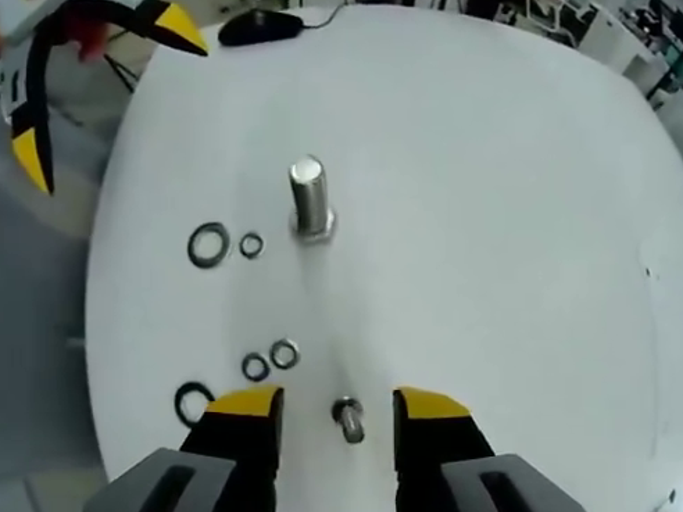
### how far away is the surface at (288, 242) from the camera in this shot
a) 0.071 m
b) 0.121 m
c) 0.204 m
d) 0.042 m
c

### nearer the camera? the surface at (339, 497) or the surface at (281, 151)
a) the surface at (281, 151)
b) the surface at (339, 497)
b

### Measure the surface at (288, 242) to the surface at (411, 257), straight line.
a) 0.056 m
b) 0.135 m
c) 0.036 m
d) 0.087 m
d

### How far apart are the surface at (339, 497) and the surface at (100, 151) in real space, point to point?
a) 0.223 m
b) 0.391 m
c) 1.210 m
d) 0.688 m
b

